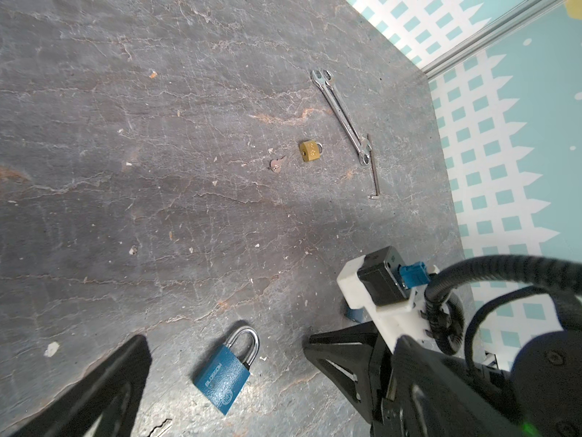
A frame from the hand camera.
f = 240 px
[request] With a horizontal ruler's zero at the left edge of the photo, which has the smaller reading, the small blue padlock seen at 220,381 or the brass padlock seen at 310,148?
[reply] The small blue padlock.
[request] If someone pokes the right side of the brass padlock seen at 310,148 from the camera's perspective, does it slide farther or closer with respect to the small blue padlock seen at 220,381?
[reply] Closer.
